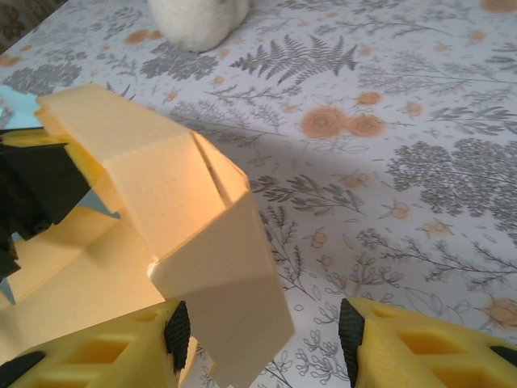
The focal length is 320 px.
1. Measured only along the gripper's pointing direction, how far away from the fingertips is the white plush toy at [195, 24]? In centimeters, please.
37.3 cm more.
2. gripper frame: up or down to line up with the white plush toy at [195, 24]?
Go up.
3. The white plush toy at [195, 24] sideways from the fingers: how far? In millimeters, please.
Close to 80 mm to the left.
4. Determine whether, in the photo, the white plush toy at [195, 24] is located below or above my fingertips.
In the photo, the white plush toy at [195, 24] is above the fingertips.
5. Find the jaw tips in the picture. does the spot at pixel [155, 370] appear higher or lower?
The spot at pixel [155, 370] is lower in the picture.
